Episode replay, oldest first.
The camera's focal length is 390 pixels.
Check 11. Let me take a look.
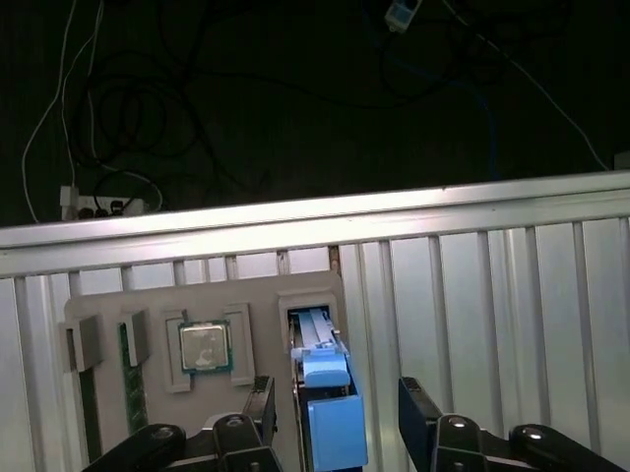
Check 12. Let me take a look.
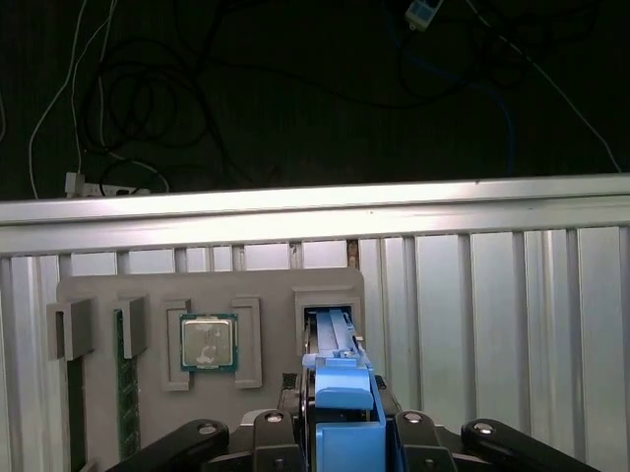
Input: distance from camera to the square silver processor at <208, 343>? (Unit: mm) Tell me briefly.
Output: The square silver processor at <208, 343> sits about 250mm away.
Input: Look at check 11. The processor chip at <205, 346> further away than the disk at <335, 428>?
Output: Yes.
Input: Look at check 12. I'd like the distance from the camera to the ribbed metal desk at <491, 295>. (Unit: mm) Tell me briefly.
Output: Estimated at 278mm.
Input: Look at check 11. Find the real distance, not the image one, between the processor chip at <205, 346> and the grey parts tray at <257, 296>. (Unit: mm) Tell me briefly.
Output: Approximately 51mm.
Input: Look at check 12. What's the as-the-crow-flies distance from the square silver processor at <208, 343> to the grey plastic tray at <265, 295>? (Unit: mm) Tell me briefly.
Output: They're about 48mm apart.
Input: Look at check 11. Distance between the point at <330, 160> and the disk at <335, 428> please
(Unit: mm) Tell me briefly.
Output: Approximately 1039mm.
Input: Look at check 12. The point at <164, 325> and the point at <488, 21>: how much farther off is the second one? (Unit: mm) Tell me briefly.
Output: That's about 866mm.
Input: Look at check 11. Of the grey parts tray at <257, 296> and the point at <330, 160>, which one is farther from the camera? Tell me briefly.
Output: the point at <330, 160>
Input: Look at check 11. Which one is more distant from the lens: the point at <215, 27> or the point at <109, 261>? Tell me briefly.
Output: My answer is the point at <215, 27>.
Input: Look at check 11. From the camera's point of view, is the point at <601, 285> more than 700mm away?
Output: No.
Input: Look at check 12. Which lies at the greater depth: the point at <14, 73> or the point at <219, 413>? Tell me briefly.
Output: The point at <14, 73> is deeper.
